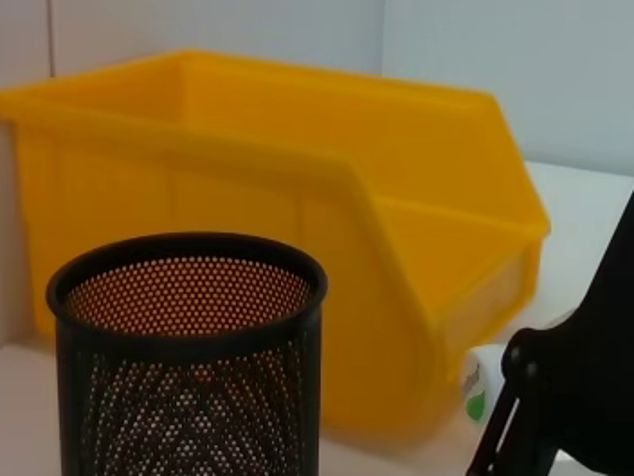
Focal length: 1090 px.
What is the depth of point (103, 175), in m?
0.46
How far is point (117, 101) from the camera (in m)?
0.54
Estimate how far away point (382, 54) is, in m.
0.89
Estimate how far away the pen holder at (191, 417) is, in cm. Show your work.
Real span ≈ 7.6 cm
Edge pixels: (60, 414), (319, 414)
Span in the image = 319 - 60 = 259 px
Distance = focal length × real span / span in the image = 1090 × 7.6 / 259 = 32.0 cm
